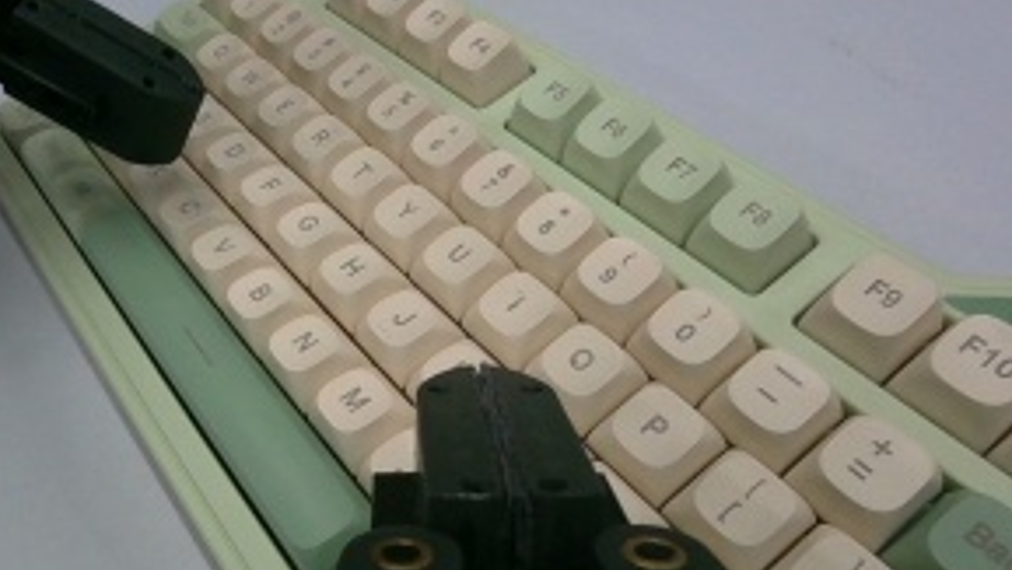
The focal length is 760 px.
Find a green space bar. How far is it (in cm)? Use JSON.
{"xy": [306, 498], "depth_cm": 14.2}
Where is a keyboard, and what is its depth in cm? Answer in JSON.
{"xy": [432, 208], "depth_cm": 17.3}
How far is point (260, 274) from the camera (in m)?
0.173
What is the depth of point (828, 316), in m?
0.139
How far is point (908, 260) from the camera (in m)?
0.150
